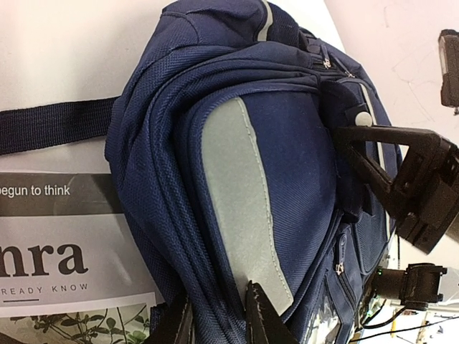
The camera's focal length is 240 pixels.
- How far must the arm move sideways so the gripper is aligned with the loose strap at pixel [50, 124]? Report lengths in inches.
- 3.9 in to the left
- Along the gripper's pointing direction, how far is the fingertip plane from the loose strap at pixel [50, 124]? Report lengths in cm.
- 5.1 cm
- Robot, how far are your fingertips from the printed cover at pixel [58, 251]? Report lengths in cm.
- 7.3 cm
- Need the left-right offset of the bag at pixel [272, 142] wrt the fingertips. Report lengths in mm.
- 22 mm to the right
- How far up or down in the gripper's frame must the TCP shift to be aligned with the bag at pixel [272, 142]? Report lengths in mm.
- 51 mm up
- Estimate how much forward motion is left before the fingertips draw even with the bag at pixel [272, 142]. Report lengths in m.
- 0.040 m
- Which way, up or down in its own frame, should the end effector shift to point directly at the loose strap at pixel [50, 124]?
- up
